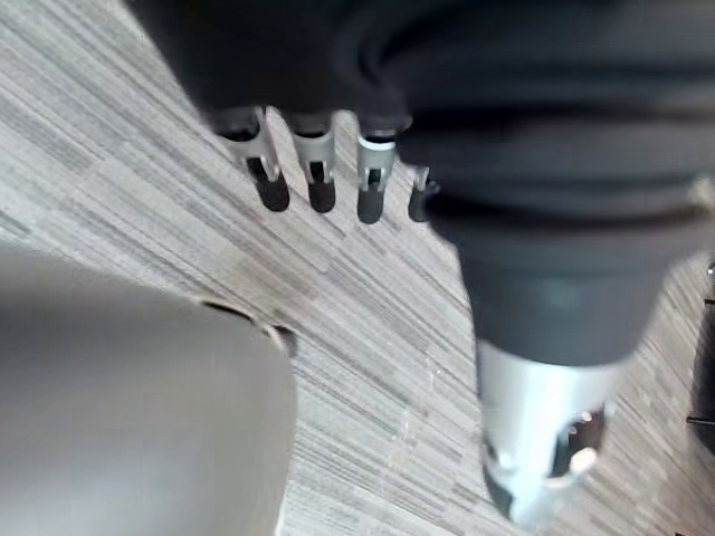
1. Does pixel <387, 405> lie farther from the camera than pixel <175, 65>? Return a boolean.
true
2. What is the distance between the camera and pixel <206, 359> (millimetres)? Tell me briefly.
The image puts pixel <206, 359> at a depth of 183 mm.
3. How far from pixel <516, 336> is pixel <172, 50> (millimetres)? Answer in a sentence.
Measured point to point, pixel <172, 50> and pixel <516, 336> are 93 mm apart.
